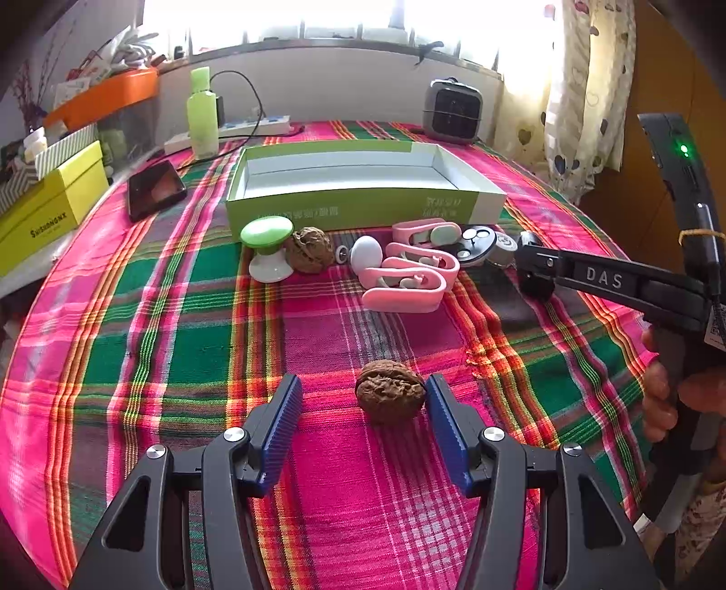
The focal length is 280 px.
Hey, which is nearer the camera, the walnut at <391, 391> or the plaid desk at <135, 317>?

the walnut

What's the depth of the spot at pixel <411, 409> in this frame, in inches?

4 inches

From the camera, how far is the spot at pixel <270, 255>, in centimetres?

16 centimetres

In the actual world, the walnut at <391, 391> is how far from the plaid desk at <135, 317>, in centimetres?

17 centimetres

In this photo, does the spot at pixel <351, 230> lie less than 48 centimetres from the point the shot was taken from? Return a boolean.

true

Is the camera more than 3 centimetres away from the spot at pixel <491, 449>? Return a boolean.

true

